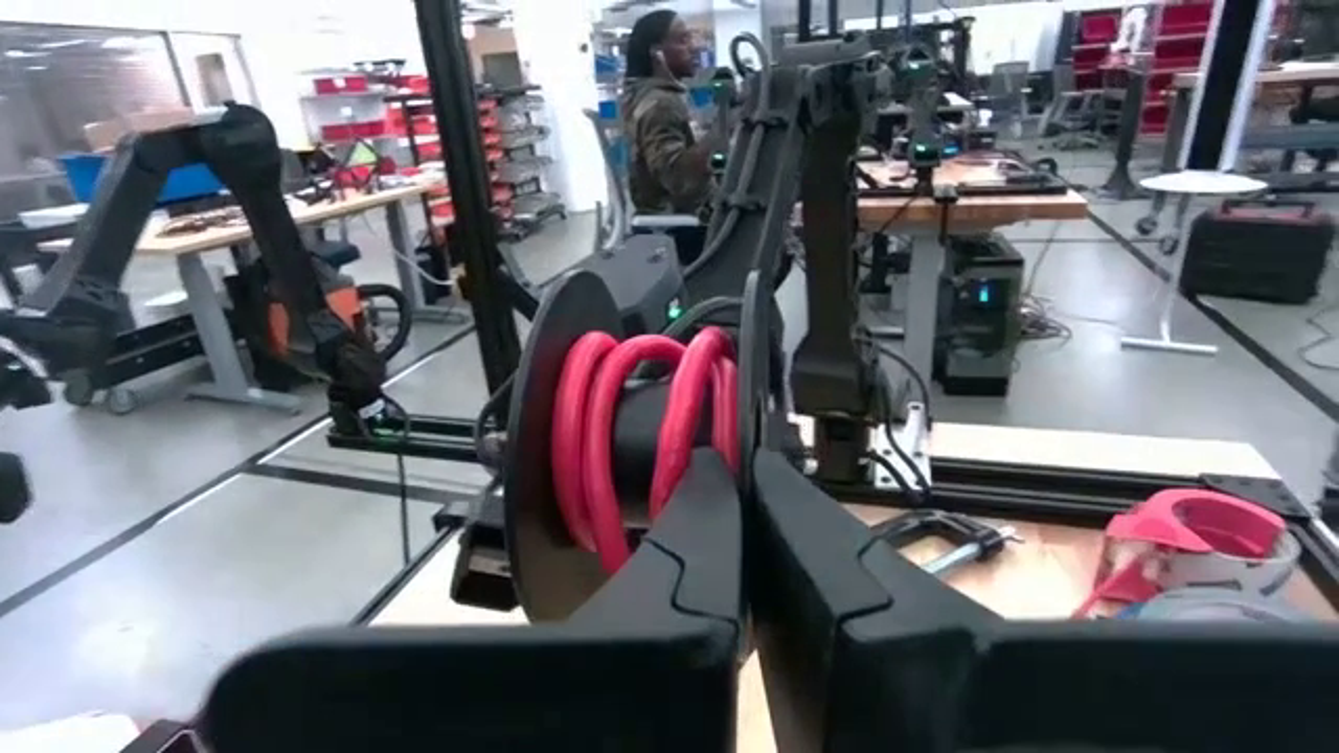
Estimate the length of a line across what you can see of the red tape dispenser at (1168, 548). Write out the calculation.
True size ≈ 13.3 cm
Opposite edges: (1102, 556), (1287, 534)
Size in the image = √((1287 − 1102)² + (556 − 534)²) = 186 px
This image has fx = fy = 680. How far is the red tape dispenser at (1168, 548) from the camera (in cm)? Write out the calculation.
Depth = focal length × true size / size in the image = 680 × 13.3 / 186 = 48.6 cm
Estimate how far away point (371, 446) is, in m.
0.85
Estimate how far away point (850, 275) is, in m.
0.58
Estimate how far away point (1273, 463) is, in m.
2.02
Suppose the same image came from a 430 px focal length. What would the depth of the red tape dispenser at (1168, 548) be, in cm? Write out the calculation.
Depth = focal length × true size / size in the image = 430 × 13.3 / 186 = 30.7 cm
